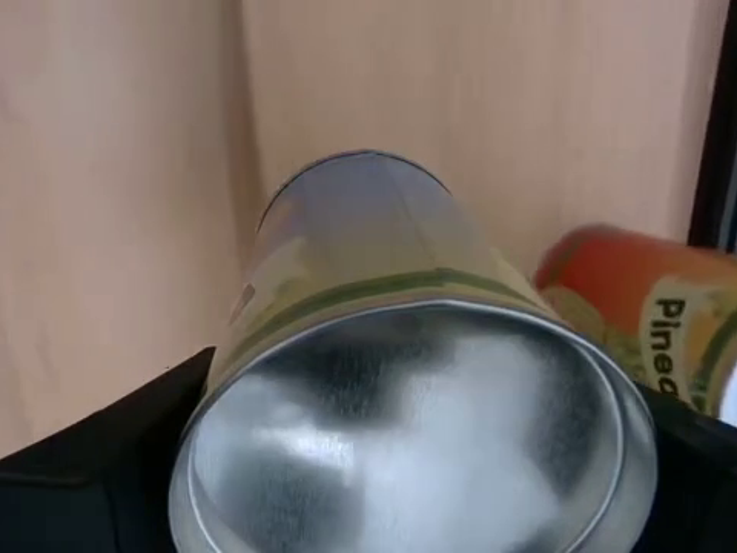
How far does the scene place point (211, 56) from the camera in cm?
22.2

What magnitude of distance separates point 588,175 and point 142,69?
216 mm

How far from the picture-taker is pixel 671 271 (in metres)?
0.198

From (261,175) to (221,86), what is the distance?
0.044 metres

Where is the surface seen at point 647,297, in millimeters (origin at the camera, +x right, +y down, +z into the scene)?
(106, 8, 197)

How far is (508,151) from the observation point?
23.2 centimetres

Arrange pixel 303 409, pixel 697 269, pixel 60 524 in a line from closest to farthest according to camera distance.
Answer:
pixel 60 524, pixel 303 409, pixel 697 269

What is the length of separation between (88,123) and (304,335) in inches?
8.09

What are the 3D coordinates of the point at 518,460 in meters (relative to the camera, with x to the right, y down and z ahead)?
(0.024, 0.030, 0.082)

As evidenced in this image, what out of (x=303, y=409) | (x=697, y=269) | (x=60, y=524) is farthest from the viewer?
(x=697, y=269)

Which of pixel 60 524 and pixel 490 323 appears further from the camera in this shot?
pixel 490 323

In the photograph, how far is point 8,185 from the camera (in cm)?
21.3

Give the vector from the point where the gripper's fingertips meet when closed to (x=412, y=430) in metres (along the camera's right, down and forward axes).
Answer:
(0.003, 0.005, -0.031)

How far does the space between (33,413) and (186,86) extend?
18.3cm

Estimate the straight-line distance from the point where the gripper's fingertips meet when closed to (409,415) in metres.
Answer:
0.032

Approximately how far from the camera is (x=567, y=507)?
0.084 metres

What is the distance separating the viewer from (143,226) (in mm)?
234

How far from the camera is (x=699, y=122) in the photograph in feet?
0.890

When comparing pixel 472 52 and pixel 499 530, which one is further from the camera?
pixel 472 52

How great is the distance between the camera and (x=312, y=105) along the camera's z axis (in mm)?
200

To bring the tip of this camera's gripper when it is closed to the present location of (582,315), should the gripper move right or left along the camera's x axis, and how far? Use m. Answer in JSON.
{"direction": "right", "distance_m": 0.087}

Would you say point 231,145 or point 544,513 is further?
point 231,145

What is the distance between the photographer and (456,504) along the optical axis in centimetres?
8.2

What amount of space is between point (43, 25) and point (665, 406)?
253mm

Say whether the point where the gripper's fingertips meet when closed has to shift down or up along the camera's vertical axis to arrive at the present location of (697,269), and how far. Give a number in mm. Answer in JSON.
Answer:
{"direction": "up", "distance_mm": 22}

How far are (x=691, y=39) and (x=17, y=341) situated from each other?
36.2cm

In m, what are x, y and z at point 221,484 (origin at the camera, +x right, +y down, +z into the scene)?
(-0.022, 0.031, 0.073)
